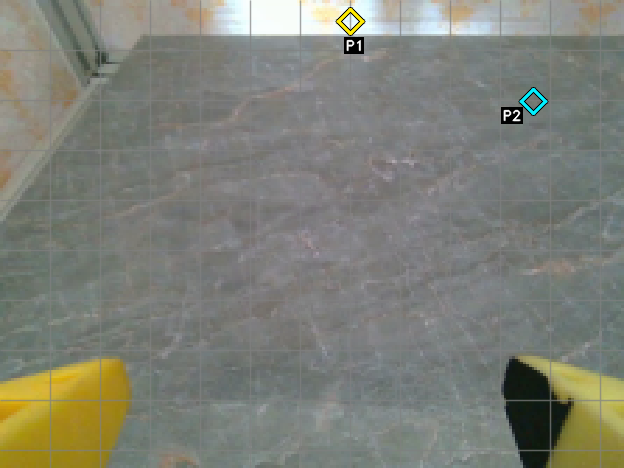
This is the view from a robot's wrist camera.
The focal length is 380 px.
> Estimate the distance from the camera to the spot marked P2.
Around 342 mm.
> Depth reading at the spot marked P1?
Somewhere near 429 mm.
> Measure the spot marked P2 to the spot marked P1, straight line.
That's roughly 215 mm.
